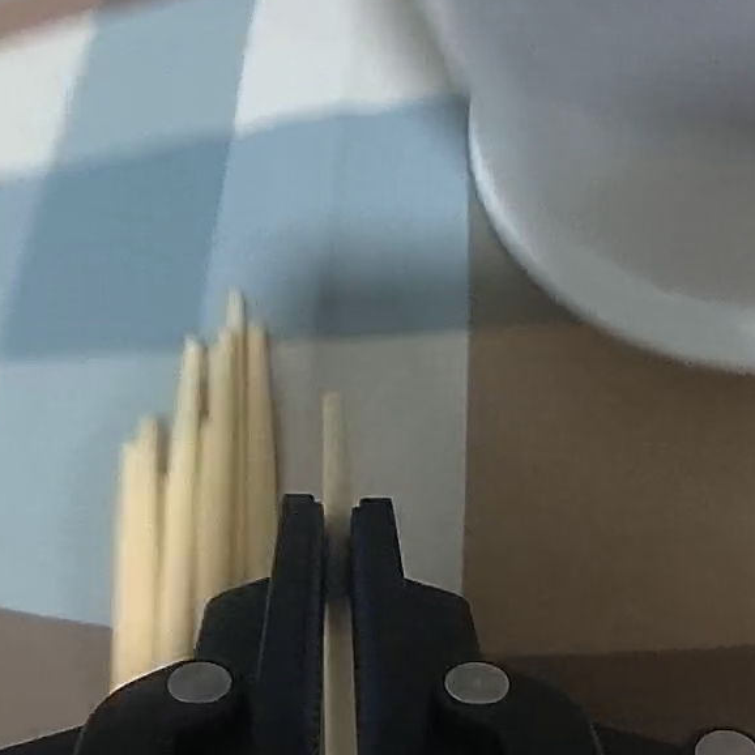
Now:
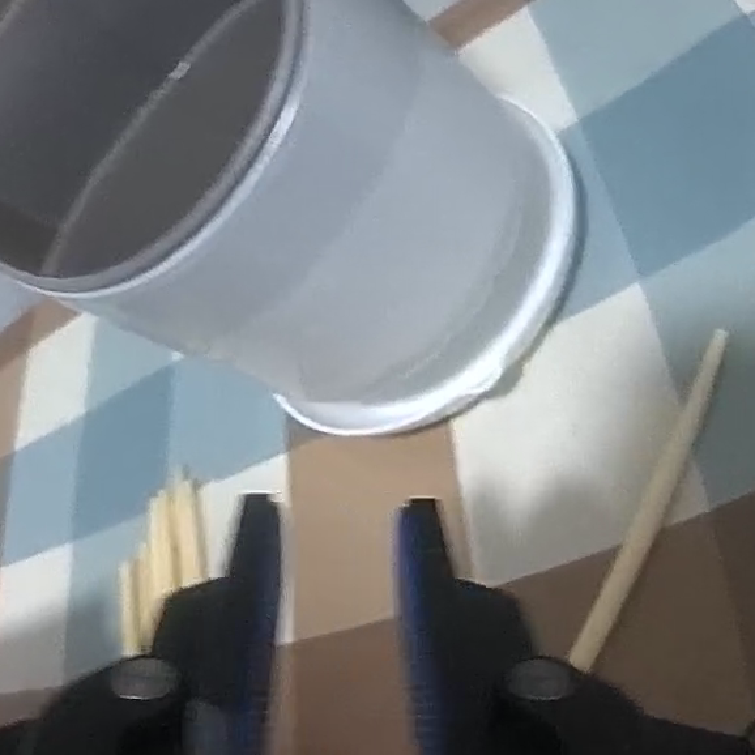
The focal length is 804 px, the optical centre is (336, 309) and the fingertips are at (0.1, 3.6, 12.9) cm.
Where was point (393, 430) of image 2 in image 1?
[689, 359]
